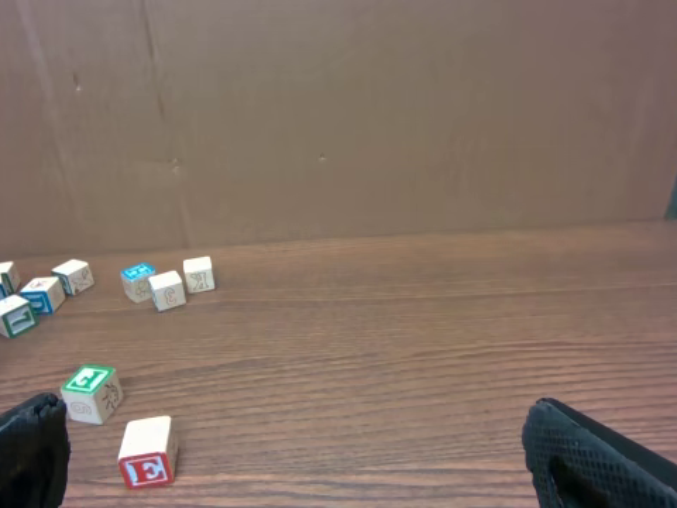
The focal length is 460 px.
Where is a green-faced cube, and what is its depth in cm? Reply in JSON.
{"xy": [14, 318], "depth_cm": 46.0}
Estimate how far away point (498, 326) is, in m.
0.43
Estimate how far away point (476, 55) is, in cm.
53.3
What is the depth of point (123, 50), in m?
0.53
